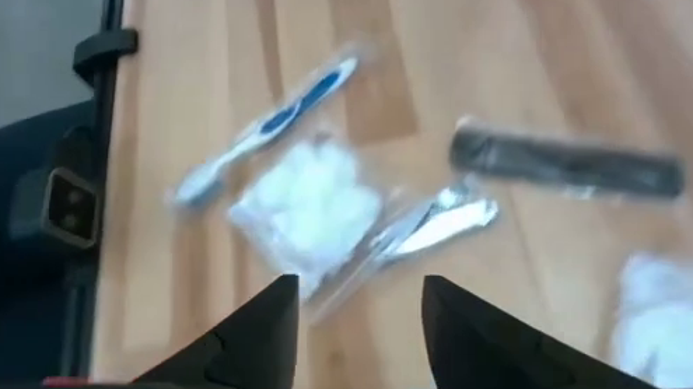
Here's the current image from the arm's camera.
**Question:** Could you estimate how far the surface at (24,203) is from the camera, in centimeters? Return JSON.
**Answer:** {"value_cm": 25.8}

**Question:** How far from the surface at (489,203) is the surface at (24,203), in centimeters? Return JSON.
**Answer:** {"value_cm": 27.7}

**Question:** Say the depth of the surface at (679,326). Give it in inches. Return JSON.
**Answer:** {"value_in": 8.6}

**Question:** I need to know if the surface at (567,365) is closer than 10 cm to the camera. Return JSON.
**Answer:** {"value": true}

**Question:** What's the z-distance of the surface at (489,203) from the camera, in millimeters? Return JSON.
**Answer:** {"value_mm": 275}

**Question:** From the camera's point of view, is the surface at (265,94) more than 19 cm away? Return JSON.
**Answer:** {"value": true}

